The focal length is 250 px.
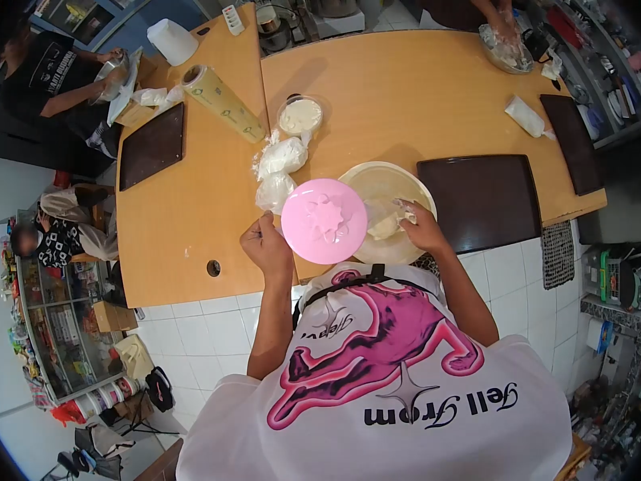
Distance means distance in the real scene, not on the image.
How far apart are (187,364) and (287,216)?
1.801 metres

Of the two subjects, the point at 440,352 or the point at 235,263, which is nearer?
the point at 440,352

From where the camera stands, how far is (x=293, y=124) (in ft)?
1.926

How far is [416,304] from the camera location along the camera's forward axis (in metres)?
0.296

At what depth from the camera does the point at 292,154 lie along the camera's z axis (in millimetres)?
560

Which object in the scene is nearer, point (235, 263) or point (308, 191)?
point (308, 191)

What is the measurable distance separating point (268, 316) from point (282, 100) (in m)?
0.586

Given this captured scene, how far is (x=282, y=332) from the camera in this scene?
367 mm

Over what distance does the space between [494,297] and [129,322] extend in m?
2.627

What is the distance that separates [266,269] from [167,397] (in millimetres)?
2048

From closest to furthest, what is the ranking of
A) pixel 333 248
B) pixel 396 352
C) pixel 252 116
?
pixel 396 352, pixel 333 248, pixel 252 116

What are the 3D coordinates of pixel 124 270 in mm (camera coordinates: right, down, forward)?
(-755, 112, 718)

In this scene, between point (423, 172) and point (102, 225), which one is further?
point (102, 225)

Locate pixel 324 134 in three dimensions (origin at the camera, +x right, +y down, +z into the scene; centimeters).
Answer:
(1.1, -28.0, 61.0)

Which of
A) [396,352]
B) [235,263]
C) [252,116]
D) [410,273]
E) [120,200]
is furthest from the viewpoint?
[120,200]

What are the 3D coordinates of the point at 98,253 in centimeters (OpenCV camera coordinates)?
(-140.8, 8.0, 107.9)

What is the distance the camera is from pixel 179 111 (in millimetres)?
686

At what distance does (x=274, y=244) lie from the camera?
0.333 m

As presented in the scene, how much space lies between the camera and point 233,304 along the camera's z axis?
1.404 metres

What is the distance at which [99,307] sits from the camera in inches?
48.15

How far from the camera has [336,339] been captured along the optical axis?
0.298m

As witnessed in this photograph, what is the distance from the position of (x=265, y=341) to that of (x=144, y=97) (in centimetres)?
93.4

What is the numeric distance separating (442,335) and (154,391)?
224.8 centimetres
